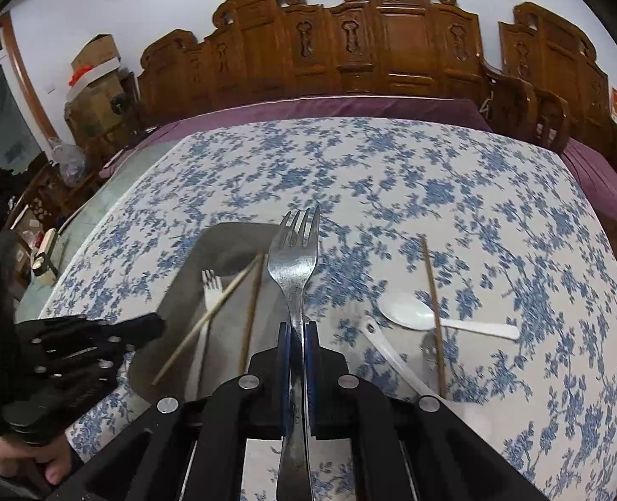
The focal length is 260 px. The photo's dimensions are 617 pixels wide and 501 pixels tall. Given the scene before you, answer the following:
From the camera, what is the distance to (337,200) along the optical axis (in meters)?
0.363

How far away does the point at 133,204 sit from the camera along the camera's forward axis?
0.511 metres

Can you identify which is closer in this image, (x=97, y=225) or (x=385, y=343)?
(x=385, y=343)

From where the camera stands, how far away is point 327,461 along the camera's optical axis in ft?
0.524

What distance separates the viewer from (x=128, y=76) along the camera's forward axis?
132.5cm

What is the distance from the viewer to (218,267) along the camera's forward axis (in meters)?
0.312

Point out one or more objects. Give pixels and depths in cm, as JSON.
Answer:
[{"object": "white spoon", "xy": [408, 309], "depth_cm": 23.5}, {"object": "metal fork", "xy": [294, 252], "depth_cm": 15.8}, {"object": "brown chopstick", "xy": [432, 294], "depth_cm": 24.3}, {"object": "white ladle", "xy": [391, 362], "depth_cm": 20.7}]

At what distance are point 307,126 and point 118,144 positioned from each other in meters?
1.579

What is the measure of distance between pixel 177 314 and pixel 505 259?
0.386 m

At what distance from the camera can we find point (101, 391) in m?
0.090

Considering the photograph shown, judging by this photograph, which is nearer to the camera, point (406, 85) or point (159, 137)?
point (406, 85)

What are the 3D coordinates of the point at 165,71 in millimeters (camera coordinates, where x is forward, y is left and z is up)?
(1232, 923, 1216)

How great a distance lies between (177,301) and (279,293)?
0.370 feet

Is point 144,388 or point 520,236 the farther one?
point 520,236

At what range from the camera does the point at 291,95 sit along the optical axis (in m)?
1.142

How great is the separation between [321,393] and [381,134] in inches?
20.44

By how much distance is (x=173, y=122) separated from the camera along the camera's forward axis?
4.678 feet

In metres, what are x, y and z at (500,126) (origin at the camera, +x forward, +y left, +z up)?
(0.616, -0.639, 0.421)
